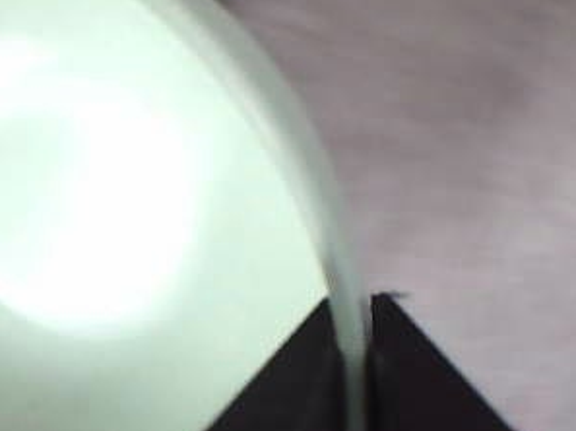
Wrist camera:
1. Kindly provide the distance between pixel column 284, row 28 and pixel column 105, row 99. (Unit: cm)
The distance is about 6.4 cm.
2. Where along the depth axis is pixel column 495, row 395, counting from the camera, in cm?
Approximately 22.0 cm.
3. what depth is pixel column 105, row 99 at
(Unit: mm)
I'd say 153 mm.
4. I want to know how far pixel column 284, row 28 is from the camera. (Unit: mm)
204 mm or so.
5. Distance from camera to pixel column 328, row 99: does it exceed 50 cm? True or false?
False.
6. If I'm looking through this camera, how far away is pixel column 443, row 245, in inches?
Its depth is about 8.3 in.
